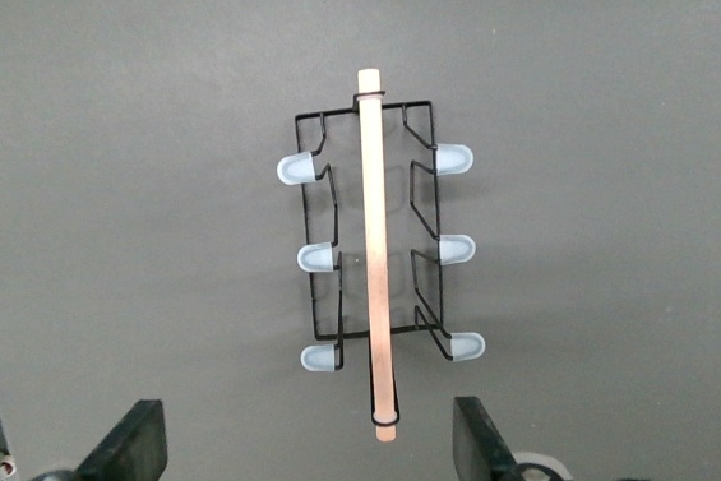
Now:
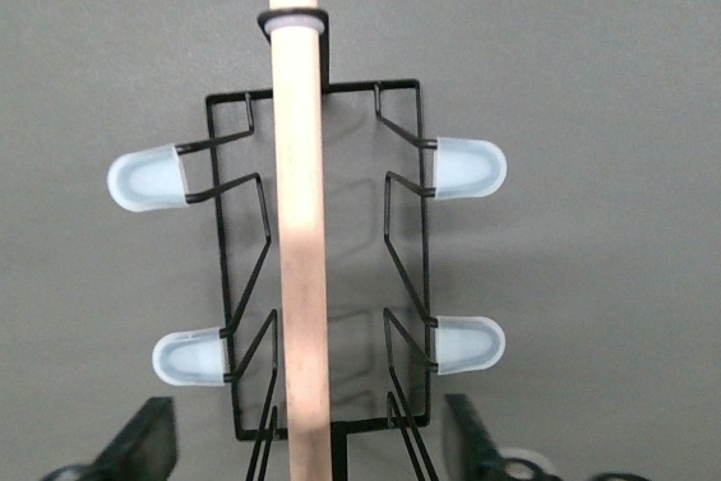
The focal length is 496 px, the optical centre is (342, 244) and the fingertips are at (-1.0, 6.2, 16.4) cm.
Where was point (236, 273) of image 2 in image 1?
[315, 228]
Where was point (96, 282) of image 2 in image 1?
[222, 237]
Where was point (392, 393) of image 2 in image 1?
[418, 306]
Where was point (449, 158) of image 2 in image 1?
[443, 154]
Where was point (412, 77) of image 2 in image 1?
[427, 98]
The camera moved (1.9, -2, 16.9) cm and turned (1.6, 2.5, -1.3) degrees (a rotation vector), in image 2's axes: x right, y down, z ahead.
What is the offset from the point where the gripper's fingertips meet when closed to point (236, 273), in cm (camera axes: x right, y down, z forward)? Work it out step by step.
In image 1: (315, 228)
Lens distortion: small
Without the rotation = (315, 228) rotated by (-1.6, -2.5, 1.3) degrees = (293, 241)
Shift in x = 293 − 236 = 57 px
Pixels from centre = 293 − 342 = -49 px
Depth = (focal length × move right − pixels from centre × move ahead) / shift = (496 × 1.9 − (-49) × 16.9) / 57 = (942.4 − (-828.1)) / 57 = 1770.5 / 57 = 31.1 cm
Right of the camera = (x − centre x) × depth / focal length = (236 − 342) × 31.1 / 496 = -6.6 cm
Down from the camera = (y − centre y) × depth / focal length = (273 − 244) × 31.1 / 496 = 1.8 cm
Offset = (right, down, depth) − fingertips = (-6.6, 1.8, 31.1) − (-1.0, 6.2, 16.4) = (-5.6, -4.4, 14.7) cm
Would closing now pinch that exact spot? no
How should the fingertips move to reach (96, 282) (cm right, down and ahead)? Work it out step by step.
In image 1: (222, 237)
Lens distortion: small
Without the rotation = (222, 237) rotated by (-1.6, -2.5, 1.3) degrees = (199, 248)
Shift in x = 199 − 96 = 103 px
Pixels from centre = 199 − 342 = -143 px
Depth = (focal length × move right − pixels from centre × move ahead) / shift = (496 × 1.9 − (-143) × 16.9) / 103 = (942.4 − (-2416.7)) / 103 = 3359.1 / 103 = 32.6 cm
Right of the camera ≈ -16.3 cm
Down from the camera ≈ 2.6 cm
Offset = (right, down, depth) − fingertips = (-16.3, 2.6, 32.6) − (-1.0, 6.2, 16.4) = (-15.3, -3.6, 16.2) cm
Would closing now pinch that exact spot? no
